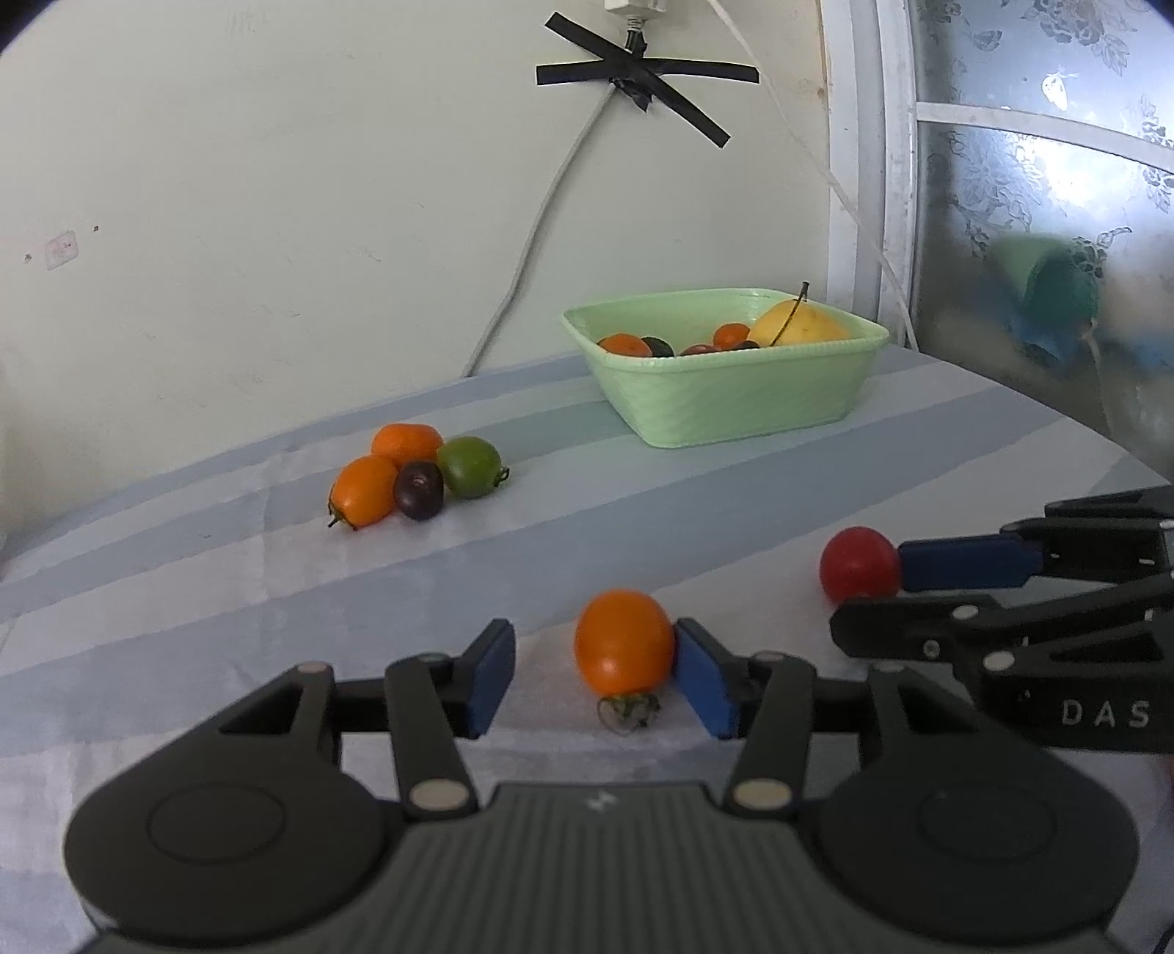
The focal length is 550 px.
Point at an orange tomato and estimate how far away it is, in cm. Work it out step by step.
Location: (624, 643)
Endpoints: (617, 589), (630, 696)
Apparent size = √((630 − 617)² + (696 − 589)²) = 108 px
Actual size ≈ 2.9 cm
Distance = focal length × actual size / apparent size = 550 × 2.9 / 108 = 14.8 cm
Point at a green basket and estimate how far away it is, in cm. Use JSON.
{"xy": [734, 397], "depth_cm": 25.9}
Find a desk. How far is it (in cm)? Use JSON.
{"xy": [734, 514], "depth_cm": 22.7}
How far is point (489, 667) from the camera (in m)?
0.117
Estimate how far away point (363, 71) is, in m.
0.281
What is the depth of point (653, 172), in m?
0.419
